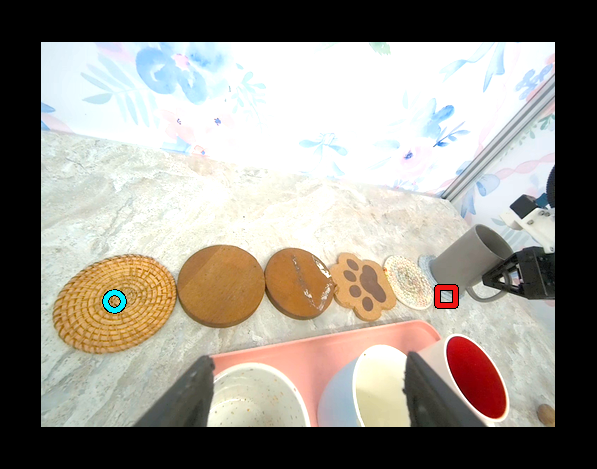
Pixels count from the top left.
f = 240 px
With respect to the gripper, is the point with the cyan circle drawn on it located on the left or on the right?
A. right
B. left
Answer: B
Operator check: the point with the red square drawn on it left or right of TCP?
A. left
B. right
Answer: B
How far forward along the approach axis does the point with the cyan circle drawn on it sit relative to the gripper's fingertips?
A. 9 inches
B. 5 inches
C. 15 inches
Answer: B
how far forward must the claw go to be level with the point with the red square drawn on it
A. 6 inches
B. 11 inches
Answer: B
